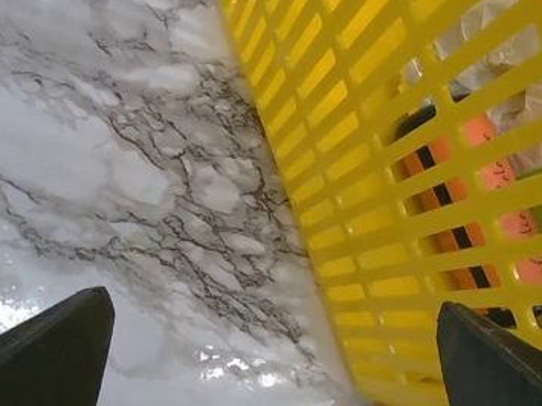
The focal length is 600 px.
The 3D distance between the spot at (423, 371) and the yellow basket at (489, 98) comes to 0.141 meters.
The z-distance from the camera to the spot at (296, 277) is 0.345 meters.
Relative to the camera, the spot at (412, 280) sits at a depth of 0.254 meters.
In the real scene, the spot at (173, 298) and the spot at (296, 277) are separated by 0.073 meters, point to point.
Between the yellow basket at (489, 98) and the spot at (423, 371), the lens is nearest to the yellow basket at (489, 98).
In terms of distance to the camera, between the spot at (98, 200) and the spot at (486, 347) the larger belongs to the spot at (98, 200).
